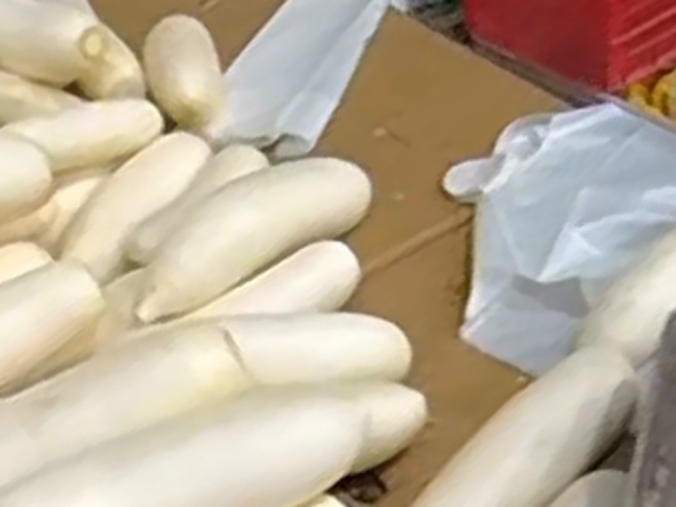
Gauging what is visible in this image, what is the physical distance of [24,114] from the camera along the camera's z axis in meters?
1.000

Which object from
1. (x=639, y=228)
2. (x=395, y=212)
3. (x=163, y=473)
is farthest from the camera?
(x=395, y=212)

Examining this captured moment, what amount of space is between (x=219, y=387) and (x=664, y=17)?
1491mm

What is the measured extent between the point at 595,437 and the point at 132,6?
2.814 feet

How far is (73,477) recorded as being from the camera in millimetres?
659

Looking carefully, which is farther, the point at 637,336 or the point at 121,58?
the point at 121,58

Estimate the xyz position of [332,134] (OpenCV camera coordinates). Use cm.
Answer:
(-0.4, -10.8, 111.3)

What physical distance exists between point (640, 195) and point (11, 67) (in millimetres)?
510

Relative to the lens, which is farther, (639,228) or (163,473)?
(639,228)

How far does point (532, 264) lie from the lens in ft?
2.937

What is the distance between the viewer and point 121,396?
71.0 centimetres

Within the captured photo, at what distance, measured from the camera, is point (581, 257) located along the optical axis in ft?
2.983

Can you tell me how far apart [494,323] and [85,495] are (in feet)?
1.126

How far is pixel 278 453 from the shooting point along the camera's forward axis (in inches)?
27.18

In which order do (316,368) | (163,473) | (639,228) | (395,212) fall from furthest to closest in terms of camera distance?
(395,212) → (639,228) → (316,368) → (163,473)

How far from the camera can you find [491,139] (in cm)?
107.2

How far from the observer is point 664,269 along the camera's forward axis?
85.0 centimetres

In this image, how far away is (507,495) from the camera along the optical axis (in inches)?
28.43

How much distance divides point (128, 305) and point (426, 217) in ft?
0.873

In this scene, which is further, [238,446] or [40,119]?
[40,119]

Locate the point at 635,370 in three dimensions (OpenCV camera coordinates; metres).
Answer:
(0.197, 0.078, 0.789)

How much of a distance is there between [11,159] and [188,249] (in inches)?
5.20

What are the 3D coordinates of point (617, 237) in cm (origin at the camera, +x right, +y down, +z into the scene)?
(21.5, -1.2, 91.8)
